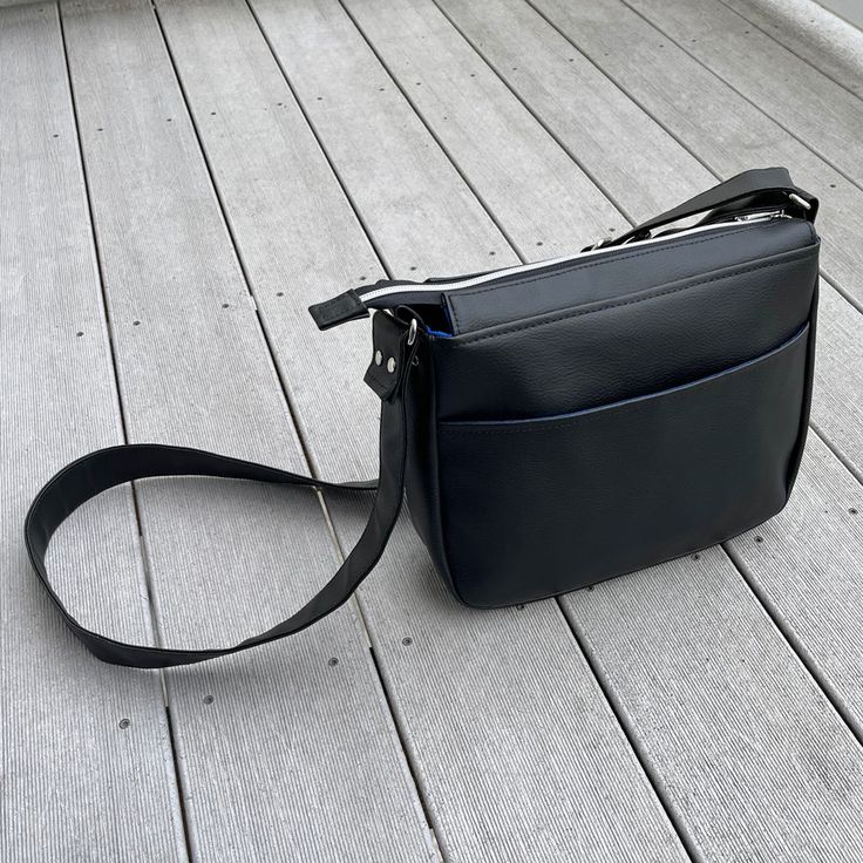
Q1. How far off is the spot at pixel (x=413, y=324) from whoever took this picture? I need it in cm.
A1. 101.9 cm

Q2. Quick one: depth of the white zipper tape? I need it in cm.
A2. 107.5 cm

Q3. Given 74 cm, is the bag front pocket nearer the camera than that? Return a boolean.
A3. false

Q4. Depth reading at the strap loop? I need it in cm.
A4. 126.3 cm

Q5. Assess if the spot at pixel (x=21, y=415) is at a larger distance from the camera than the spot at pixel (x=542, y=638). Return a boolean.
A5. true

